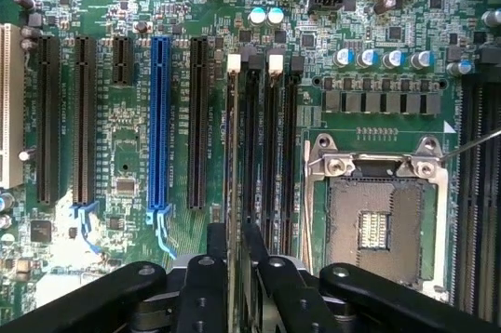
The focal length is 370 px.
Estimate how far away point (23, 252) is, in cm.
20.6
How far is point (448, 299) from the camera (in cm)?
19.5
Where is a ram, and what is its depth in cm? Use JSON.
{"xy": [235, 176], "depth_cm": 19.5}
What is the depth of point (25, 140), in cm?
20.2
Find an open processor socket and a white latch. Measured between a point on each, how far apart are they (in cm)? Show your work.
Open processor socket: at (374, 225), depth: about 19.4 cm
White latch: at (234, 63), depth: about 17.9 cm
Difference in the image plane: about 11.3 cm
Depth difference = 19.4 - 17.9 = 1.5 cm
Straight-line distance = sqrt(difference in the image plane^2 + depth difference^2) = sqrt(11.3^2 + 1.5^2) = 11.4 cm
